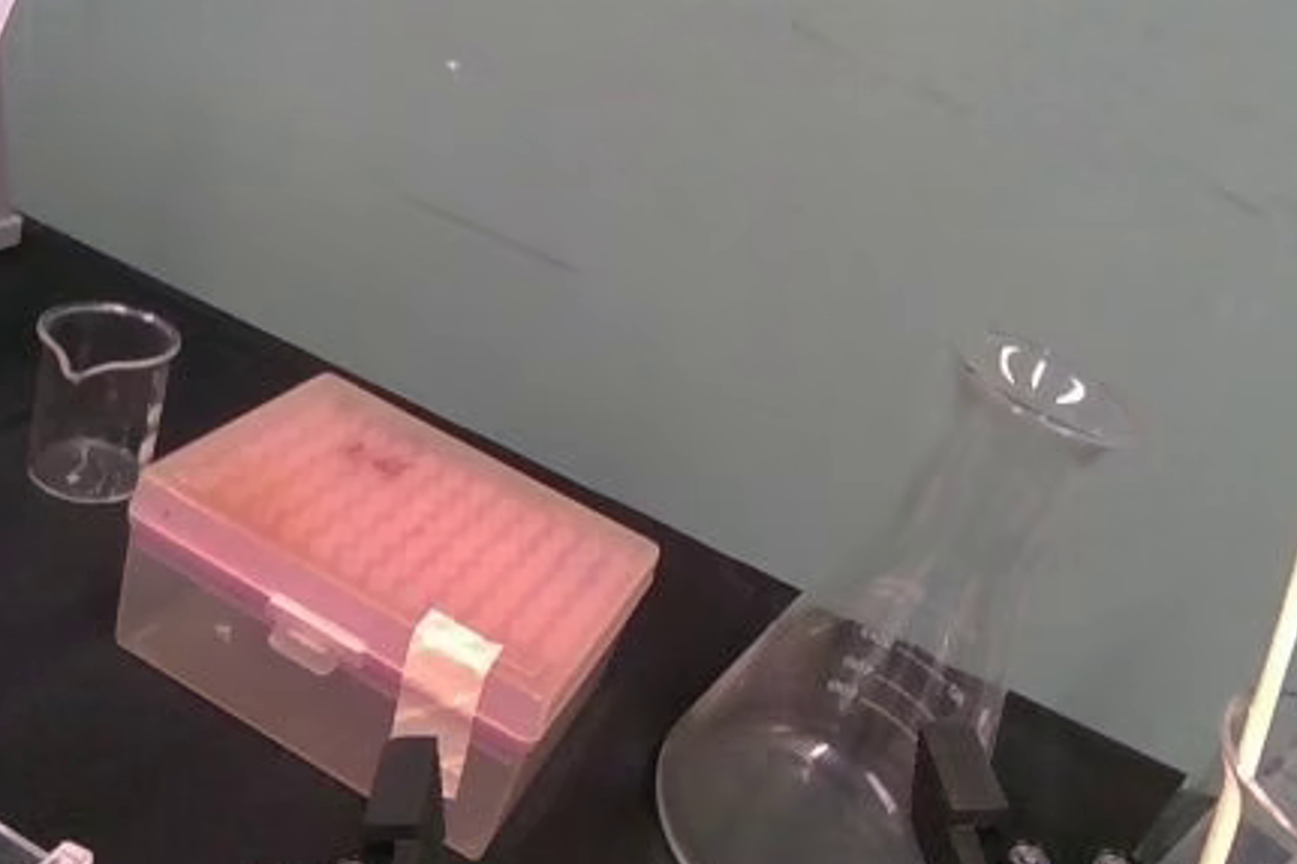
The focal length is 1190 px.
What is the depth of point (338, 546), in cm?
29.3
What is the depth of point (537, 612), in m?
0.295
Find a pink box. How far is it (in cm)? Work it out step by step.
Location: (329, 519)
Edge pixels: (158, 464), (576, 708)
Size in the image = √((576 − 158)² + (708 − 464)²) = 484 px
Physical size ≈ 11.7 cm
Distance = focal length × physical size ÷ size in the image = 1190 × 11.7 ÷ 484 = 28.8 cm
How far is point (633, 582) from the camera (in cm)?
32.0
